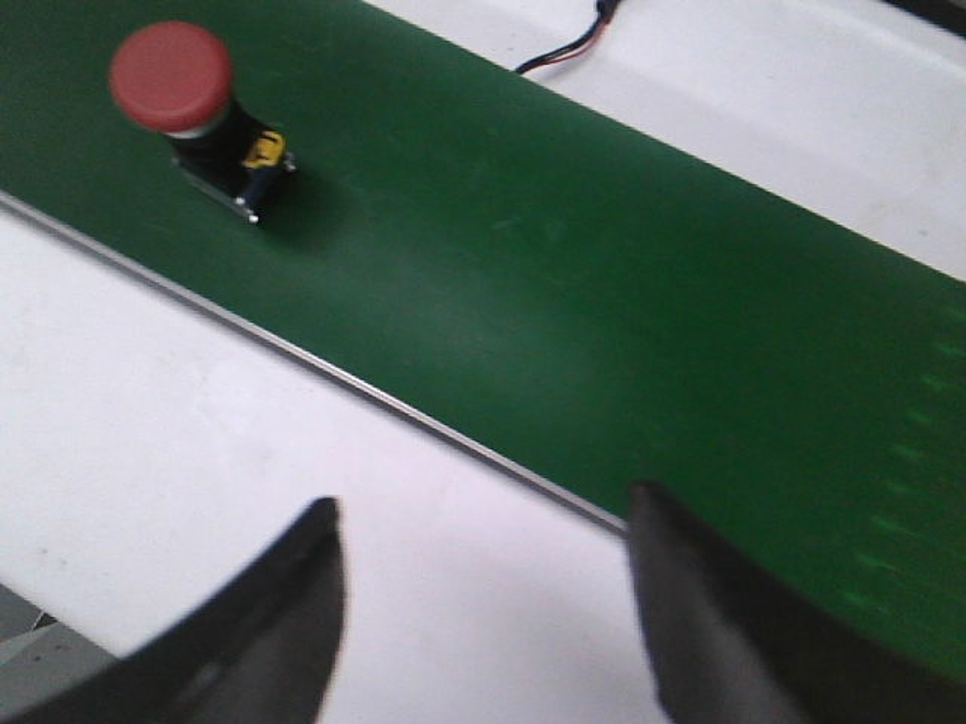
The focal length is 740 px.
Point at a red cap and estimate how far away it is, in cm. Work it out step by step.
Pixel: (172, 67)
Endpoints: (110, 76), (231, 76)
Apparent size = 231 − 110 = 121 px
True size ≈ 3.7 cm
Distance = focal length × true size / apparent size = 740 × 3.7 / 121 = 22.6 cm
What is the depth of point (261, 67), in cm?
32.0
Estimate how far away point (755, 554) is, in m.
0.274
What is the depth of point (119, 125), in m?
0.314
